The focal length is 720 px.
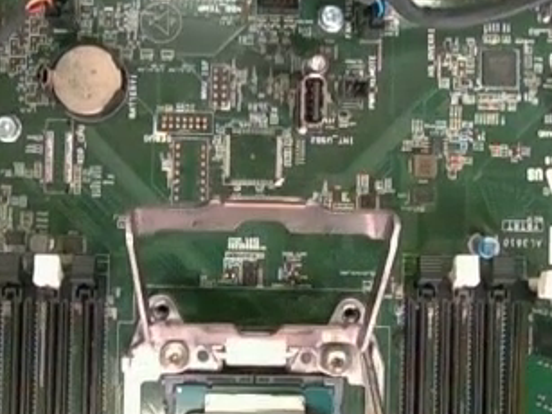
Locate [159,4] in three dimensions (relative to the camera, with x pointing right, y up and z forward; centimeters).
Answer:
(-3.5, 6.0, 21.1)

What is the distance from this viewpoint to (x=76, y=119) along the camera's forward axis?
0.209 m

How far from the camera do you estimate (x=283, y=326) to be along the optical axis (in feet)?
0.688

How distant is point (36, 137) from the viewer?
0.683ft

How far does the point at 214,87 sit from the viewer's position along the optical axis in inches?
8.32

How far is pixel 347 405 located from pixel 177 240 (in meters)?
0.069

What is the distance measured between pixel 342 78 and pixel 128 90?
63 millimetres

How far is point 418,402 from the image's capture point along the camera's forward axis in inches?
8.30

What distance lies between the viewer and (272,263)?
0.211 meters

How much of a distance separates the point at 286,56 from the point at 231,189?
4.3 centimetres

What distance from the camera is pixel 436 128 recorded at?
215 millimetres

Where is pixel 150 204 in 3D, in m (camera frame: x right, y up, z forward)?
(-0.037, 0.001, 0.210)

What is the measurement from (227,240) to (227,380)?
4.0cm

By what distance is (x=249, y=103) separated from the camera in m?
0.212
